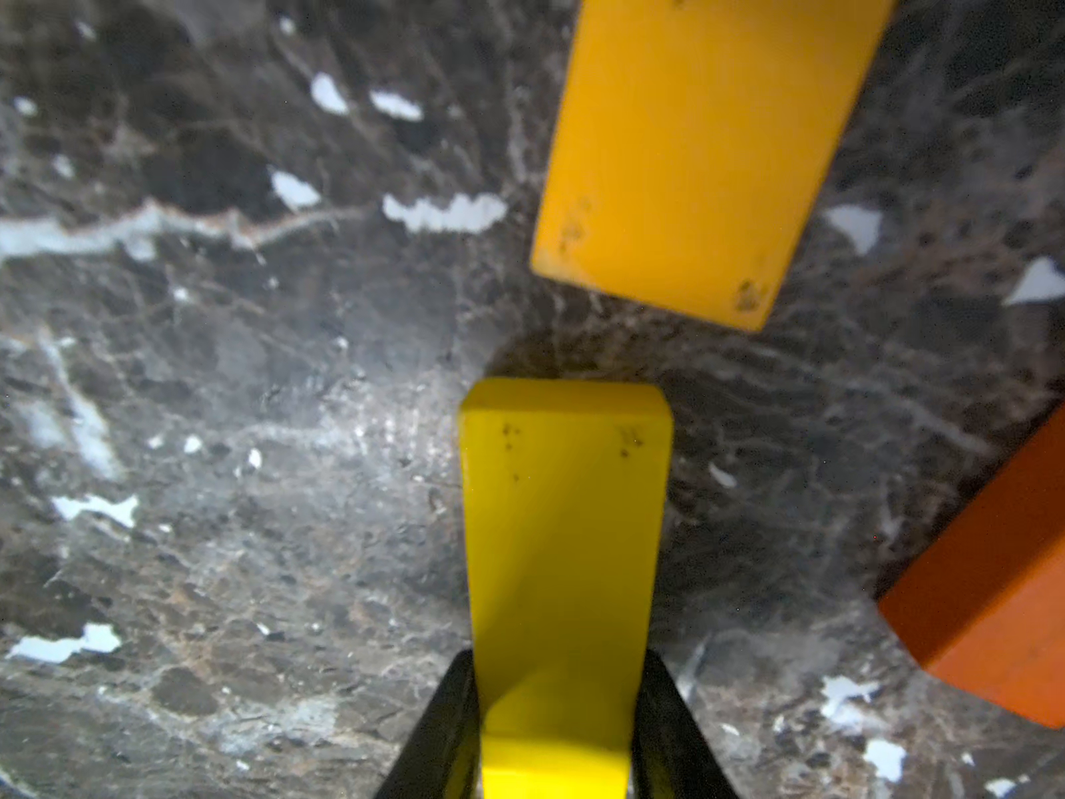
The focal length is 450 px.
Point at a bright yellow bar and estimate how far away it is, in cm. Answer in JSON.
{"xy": [565, 447], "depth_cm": 6.2}
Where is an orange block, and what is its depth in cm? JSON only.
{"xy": [1048, 594], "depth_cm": 6.6}
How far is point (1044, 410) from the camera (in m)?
0.070
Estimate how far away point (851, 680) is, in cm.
9.4
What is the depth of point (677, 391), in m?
0.073
